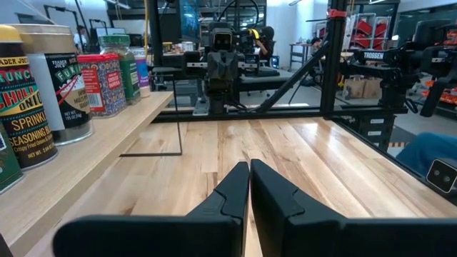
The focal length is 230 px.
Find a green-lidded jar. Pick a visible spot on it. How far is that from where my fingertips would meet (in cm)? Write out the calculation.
Where the fingertips would meet: pixel (251, 171), depth: about 11.0 cm
Green-lidded jar: pixel (115, 43), depth: about 36.0 cm
Ahead = object depth - fingertip depth = 36.0 - 11.0 = 25.0 cm
Right of the fingertips: about -19.0 cm
Down from the fingertips: about -15.6 cm
Total distance = sqrt(ahead^2 + right^2 + down^2) = sqrt(25.0^2 + (-19.0)^2 + (-15.6)^2) = 35.1 cm
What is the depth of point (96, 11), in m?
3.96
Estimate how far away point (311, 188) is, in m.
0.42
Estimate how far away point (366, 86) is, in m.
4.00
